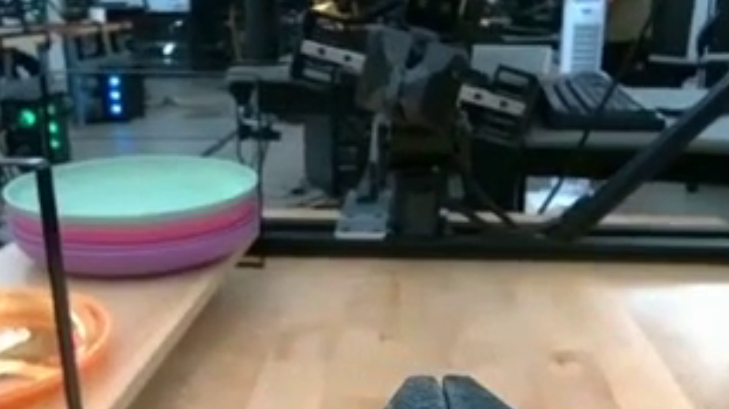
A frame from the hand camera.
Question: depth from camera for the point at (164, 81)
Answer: 4840 mm

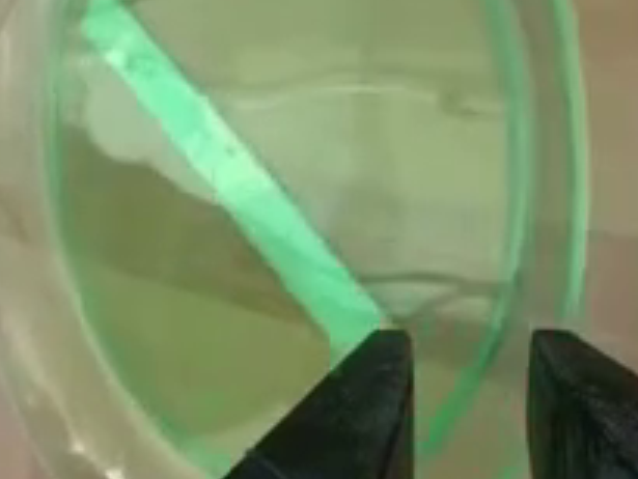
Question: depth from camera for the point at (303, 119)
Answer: 164 mm

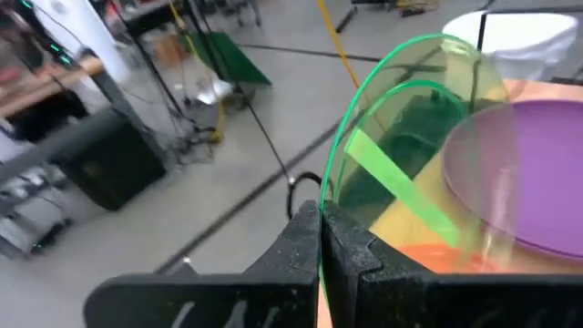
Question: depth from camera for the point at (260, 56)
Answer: 3591 mm

